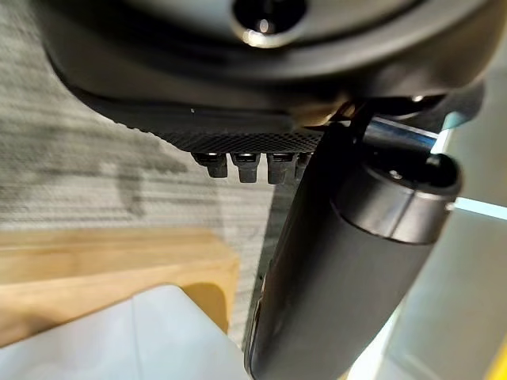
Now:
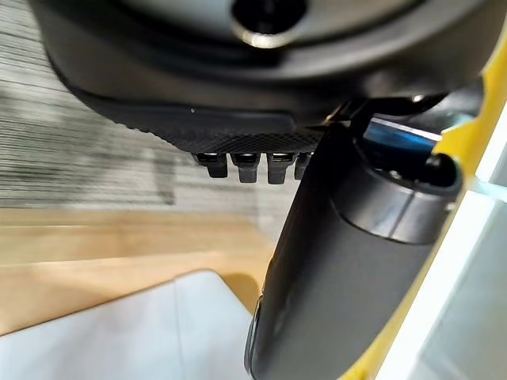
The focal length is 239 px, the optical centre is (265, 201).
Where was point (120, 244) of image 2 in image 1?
[71, 263]
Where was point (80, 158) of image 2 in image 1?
[26, 175]
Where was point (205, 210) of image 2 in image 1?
[167, 225]
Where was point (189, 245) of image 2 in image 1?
[148, 260]
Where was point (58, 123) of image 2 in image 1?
[3, 139]
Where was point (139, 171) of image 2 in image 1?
[93, 187]
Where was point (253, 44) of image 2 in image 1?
on the gripper
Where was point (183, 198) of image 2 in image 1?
[142, 213]
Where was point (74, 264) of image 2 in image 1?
[18, 286]
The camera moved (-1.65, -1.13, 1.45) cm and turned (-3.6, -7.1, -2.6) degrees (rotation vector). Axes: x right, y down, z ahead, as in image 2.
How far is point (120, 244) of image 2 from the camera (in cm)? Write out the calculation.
Same point in image 1: (71, 263)
Lens distortion: small
Corrected for the turn = (71, 263) rotated by (3.6, 7.1, 2.6) degrees = (116, 235)
Parallax in y = 235 - 244 = -9 px, too small to triangulate
Estimated depth ≈ 36.3 cm
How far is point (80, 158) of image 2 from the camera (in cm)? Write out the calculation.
Same point in image 1: (26, 175)
Lens distortion: small
Corrected for the turn = (26, 175) rotated by (3.6, 7.1, 2.6) degrees = (79, 154)
Parallax in y = 154 - 158 = -4 px, too small to triangulate
Estimated depth ≈ 40.9 cm
